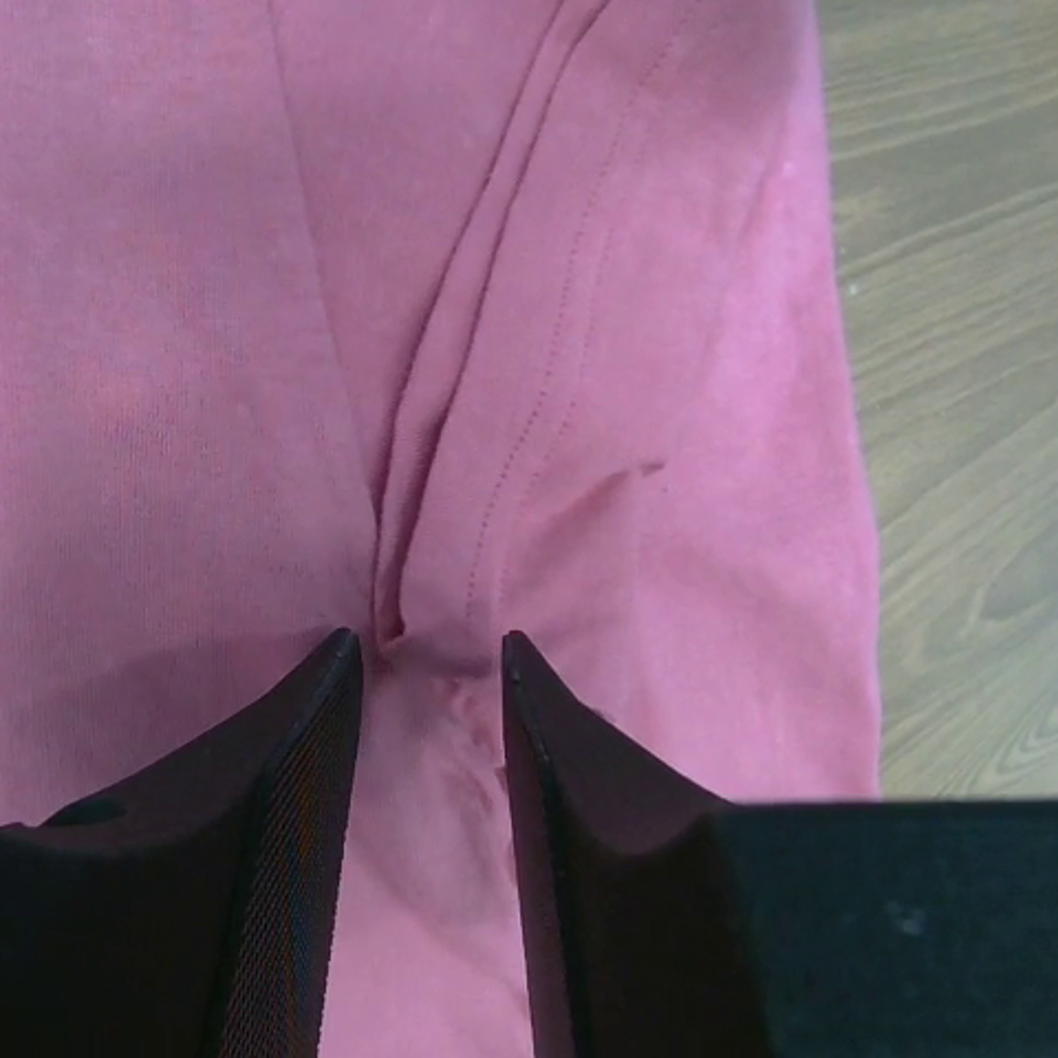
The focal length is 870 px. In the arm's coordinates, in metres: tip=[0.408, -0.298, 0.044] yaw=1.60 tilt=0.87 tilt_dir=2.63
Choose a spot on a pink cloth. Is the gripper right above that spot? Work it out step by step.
Pink cloth: pixel (199, 336)
Spot straight below the gripper: (403, 637)
Error right in the image ≈ -0.032 m
Error up in the image ≈ 0.052 m
Image right, in the arm's axes = (cos(yaw), sin(yaw)) = (cos(1.60), sin(1.60)) = (-0.029, 1.000)
Image up, in the arm's axes = (-sin(yaw), cos(yaw)) = (-1.000, -0.029)
Move = error right × image right + error up × image up = -0.032 × (-0.029, 1.000) + 0.052 × (-1.000, -0.029) = (-0.051, -0.034) m
Goal = tip + move = (0.408, -0.298) + (-0.051, -0.034) = (0.357, -0.332) m
Distance to move = √((-0.051)² + (-0.034)²) = 0.061 m
Lined up (within 0.02 m)? 0.061 ≥ 0.02, so no
